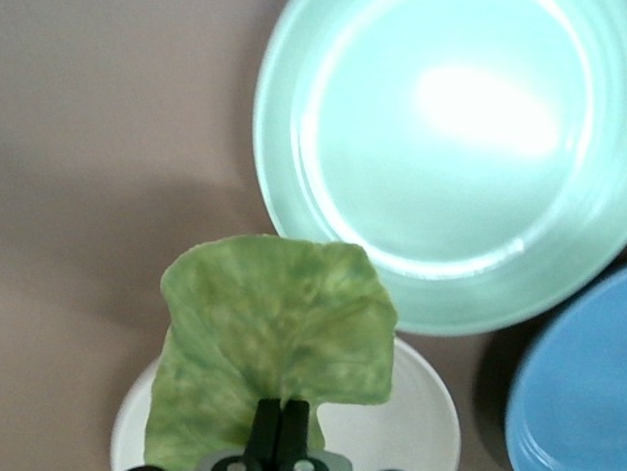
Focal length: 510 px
From the viewpoint of this photo, the spot at pixel column 106, row 279 is 0.263 m away.
Given the spot at pixel column 472, row 359 and the spot at pixel column 121, row 34, the farther one from the lens is the spot at pixel column 472, row 359.
From where the picture was taken, the spot at pixel column 217, row 269 is about 0.149 m away.
The camera sees the spot at pixel column 404, row 425 at a depth of 0.297 m.
From where the picture was taken, the spot at pixel column 419, row 244 is about 0.262 m away.
Seen from the camera, the spot at pixel column 202, row 65 lies at a depth of 0.234 m.
